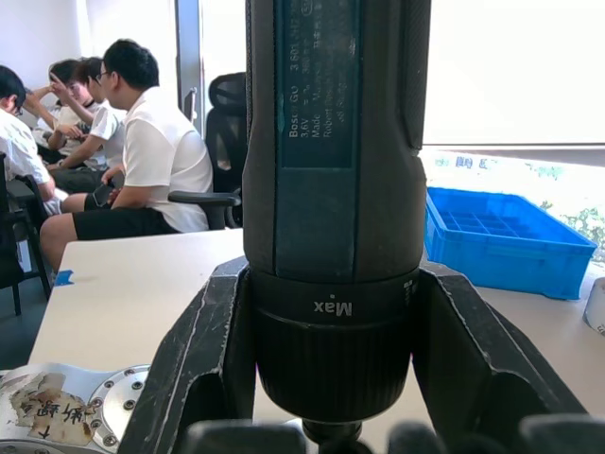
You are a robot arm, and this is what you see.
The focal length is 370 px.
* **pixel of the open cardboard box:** Not in view
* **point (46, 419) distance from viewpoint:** 189 millimeters
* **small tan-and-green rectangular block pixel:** Not found
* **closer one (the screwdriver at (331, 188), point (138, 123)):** The screwdriver at (331, 188)
